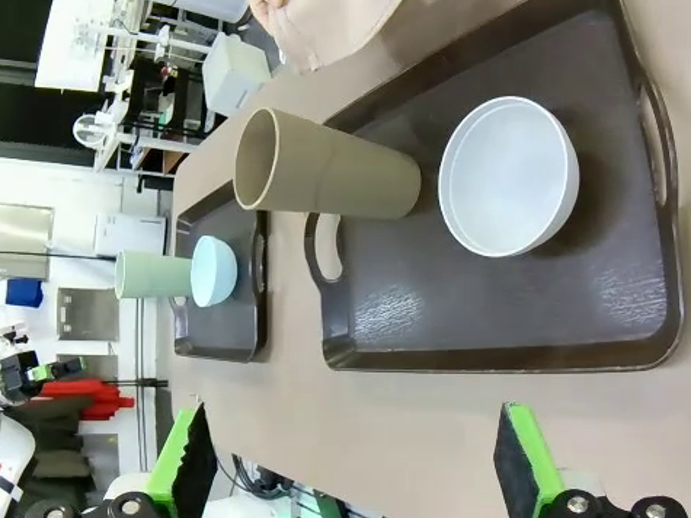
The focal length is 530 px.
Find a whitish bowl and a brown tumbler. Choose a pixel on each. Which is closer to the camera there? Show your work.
Whitish bowl: at (511, 175), depth ≈ 38.6 cm
Brown tumbler: at (328, 172), depth ≈ 43.0 cm
Comparison: 38.6 < 43.0
Closer: whitish bowl
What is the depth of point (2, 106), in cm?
359.0
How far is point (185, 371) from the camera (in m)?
1.049
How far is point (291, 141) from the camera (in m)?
0.404
